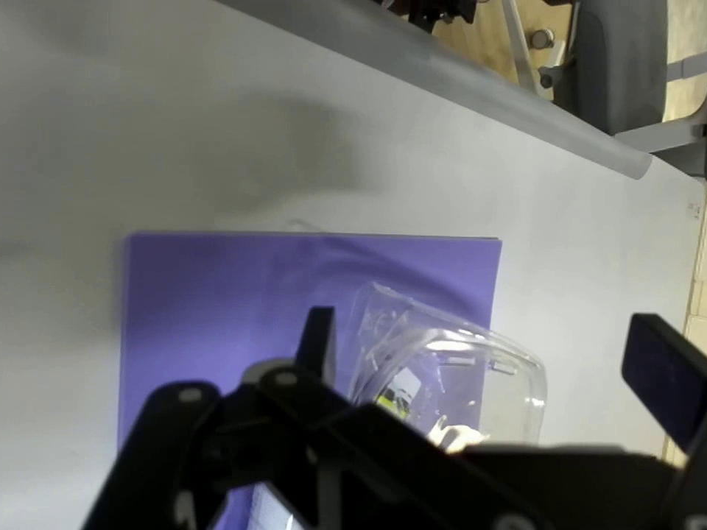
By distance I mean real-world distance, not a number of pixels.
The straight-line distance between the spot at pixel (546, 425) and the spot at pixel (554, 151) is 0.253 meters.
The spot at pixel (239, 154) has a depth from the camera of 0.219 meters.
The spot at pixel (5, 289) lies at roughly 0.168 meters from the camera.
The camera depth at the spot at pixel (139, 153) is 0.191 meters.
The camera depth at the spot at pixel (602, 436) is 0.632 meters.
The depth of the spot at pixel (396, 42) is 0.276 meters.
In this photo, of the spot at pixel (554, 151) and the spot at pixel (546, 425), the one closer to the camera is the spot at pixel (554, 151).
